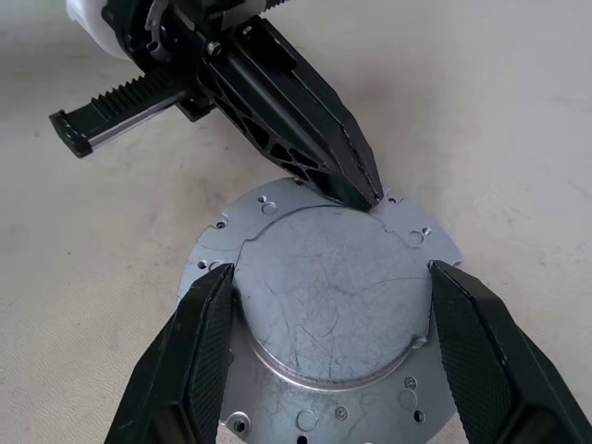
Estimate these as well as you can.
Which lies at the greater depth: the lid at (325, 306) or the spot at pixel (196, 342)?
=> The lid at (325, 306)
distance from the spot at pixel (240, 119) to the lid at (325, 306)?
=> 6.7 centimeters
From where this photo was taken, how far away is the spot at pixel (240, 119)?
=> 12.3 centimeters
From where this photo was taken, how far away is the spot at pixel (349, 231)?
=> 11.3 centimeters
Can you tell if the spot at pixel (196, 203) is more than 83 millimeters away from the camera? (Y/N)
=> Y
